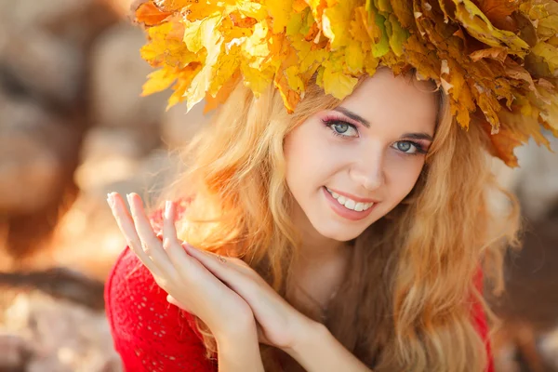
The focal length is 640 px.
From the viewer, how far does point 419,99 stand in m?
1.61

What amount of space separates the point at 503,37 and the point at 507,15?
8cm

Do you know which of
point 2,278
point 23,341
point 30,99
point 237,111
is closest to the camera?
point 237,111

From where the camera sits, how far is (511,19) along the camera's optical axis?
1382 millimetres

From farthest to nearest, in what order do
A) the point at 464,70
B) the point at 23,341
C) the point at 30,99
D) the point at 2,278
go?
the point at 30,99
the point at 2,278
the point at 23,341
the point at 464,70

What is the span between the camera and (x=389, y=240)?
214cm

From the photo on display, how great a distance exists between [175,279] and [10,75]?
3.25m

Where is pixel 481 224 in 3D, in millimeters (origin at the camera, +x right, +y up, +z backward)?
(677, -129, -2129)

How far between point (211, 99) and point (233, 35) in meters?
0.35

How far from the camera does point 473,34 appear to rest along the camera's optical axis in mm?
1329

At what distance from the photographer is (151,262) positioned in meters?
1.65

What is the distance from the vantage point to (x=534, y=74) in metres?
1.52

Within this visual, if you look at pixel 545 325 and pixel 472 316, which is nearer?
pixel 472 316

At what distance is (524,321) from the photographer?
10.9 ft

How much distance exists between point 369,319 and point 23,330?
1.68m

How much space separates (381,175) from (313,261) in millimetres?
548

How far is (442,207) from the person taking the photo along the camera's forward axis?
1963 mm

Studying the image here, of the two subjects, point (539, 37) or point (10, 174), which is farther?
point (10, 174)

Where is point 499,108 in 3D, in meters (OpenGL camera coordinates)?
(0.53, 0.19, -1.53)

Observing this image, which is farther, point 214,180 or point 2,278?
point 2,278

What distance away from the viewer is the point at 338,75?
1.43 meters

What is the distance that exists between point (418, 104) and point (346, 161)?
0.23m

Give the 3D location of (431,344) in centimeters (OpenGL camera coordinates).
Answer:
(49, -51, -203)
